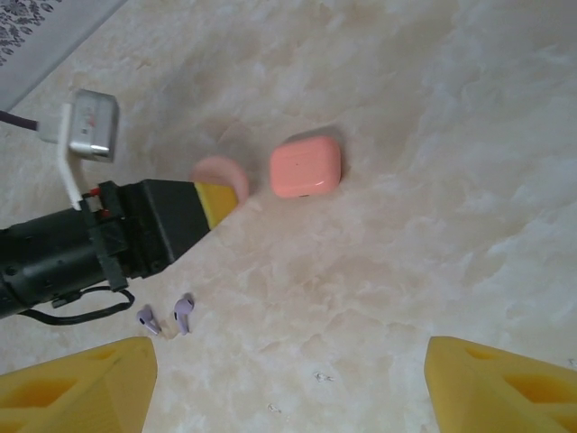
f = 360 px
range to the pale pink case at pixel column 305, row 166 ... 26.8cm
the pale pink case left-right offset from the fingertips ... Right: 1.3cm
